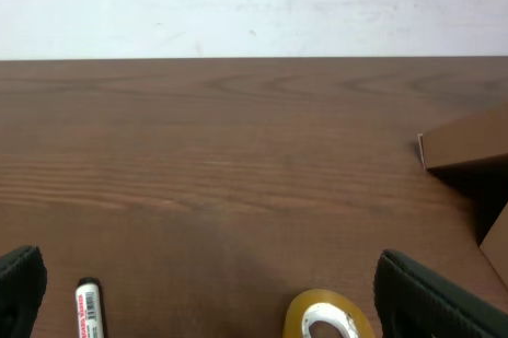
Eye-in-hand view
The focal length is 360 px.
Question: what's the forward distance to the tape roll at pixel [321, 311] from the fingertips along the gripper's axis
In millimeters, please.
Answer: 87 millimeters

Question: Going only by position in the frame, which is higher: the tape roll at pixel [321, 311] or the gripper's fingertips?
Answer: the gripper's fingertips

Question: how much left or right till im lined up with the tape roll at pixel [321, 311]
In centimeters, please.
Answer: 7.5 centimeters right

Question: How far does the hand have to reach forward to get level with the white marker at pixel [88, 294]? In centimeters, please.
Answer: 10.6 centimeters

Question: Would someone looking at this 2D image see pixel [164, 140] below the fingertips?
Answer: no

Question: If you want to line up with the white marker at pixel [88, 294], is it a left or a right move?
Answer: left

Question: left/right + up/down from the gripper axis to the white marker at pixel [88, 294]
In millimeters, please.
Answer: 83 millimeters left; 135 millimeters down

